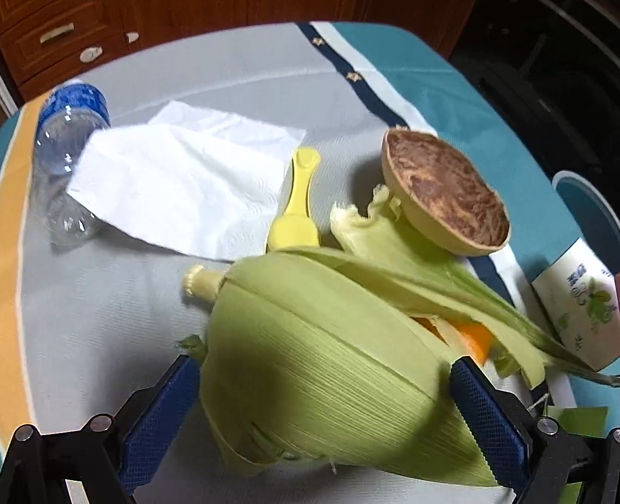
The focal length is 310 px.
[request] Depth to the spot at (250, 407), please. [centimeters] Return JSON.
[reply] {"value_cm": 10.3}
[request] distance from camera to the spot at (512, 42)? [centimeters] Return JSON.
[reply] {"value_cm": 47.7}
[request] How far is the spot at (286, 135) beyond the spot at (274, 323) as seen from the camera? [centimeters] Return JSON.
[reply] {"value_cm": 12.2}
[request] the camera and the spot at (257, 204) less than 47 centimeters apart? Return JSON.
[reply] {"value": true}
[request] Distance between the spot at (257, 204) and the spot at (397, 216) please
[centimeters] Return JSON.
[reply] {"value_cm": 8.4}
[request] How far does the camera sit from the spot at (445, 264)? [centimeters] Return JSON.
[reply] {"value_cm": 17.4}
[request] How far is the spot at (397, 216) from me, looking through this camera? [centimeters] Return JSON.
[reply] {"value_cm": 16.9}
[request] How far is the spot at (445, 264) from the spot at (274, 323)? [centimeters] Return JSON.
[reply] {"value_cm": 11.9}
